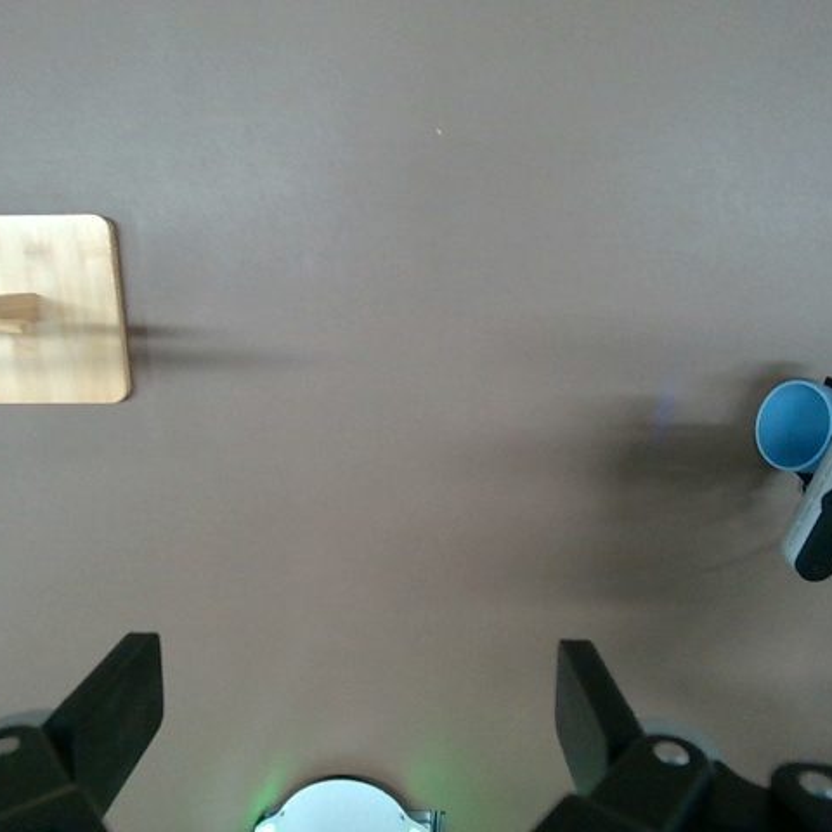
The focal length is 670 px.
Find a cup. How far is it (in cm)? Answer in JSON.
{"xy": [801, 425], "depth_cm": 50.9}
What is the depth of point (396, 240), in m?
0.56
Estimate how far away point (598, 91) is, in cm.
53.4
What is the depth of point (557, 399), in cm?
59.7
